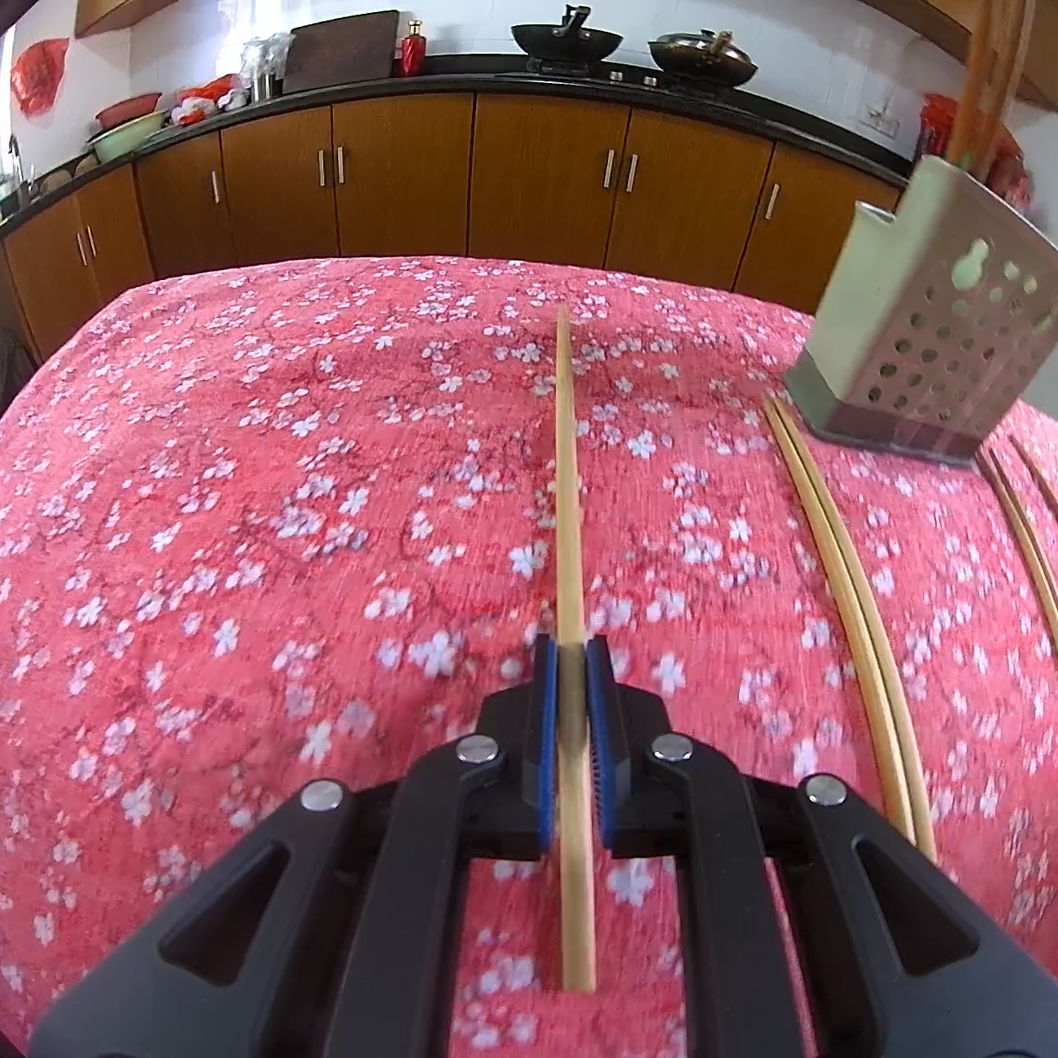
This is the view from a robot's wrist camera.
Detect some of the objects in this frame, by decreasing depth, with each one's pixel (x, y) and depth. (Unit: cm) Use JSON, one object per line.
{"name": "wooden cabinet", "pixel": [802, 227], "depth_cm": 109.7}
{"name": "wooden cabinet", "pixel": [687, 198], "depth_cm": 107.8}
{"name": "wooden cabinet", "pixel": [546, 171], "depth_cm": 103.6}
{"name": "wooden cabinet", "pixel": [402, 164], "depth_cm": 99.6}
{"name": "wooden cabinet", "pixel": [279, 178], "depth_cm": 97.1}

